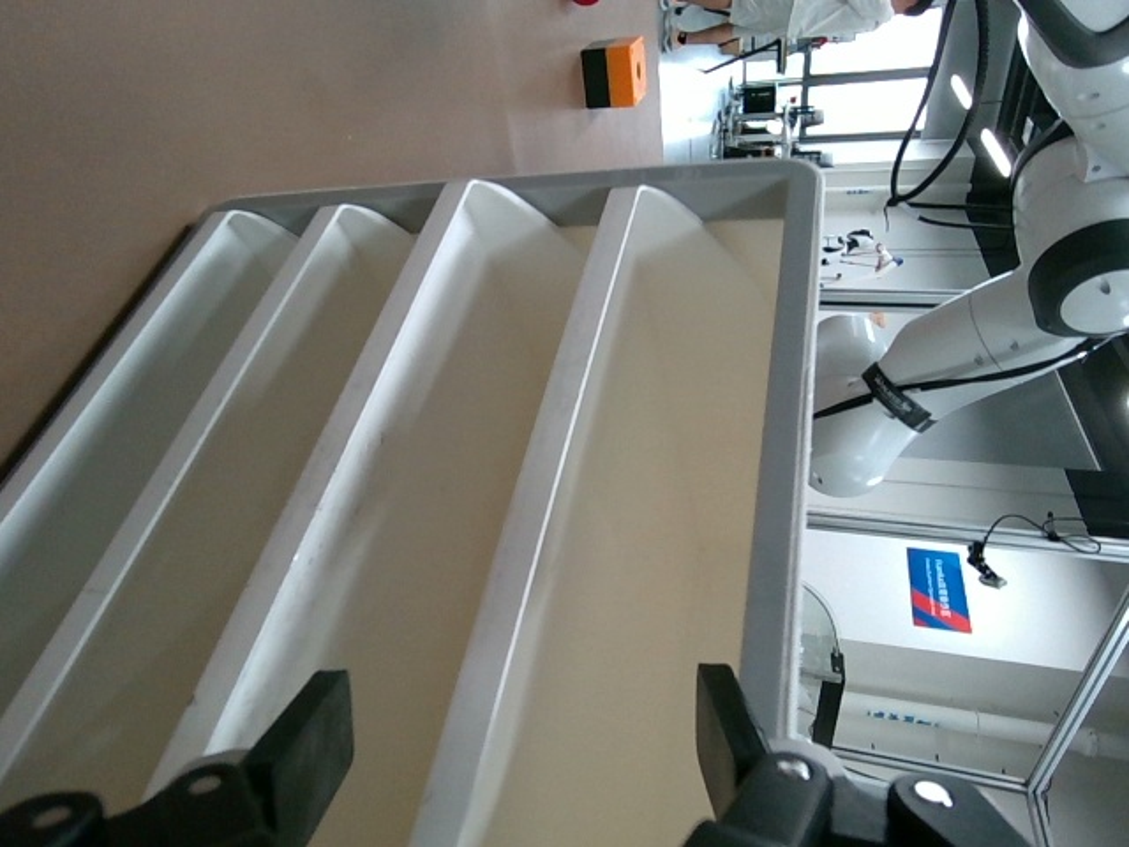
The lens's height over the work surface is 0.278 metres.
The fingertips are 0.224 metres off the work surface.
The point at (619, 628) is 0.237 metres above the work surface.
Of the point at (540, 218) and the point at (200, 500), the point at (540, 218) is higher.
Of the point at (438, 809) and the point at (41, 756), the point at (41, 756) is lower.
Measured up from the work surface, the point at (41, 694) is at 0.080 metres.
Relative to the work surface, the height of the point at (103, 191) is 0.000 metres.
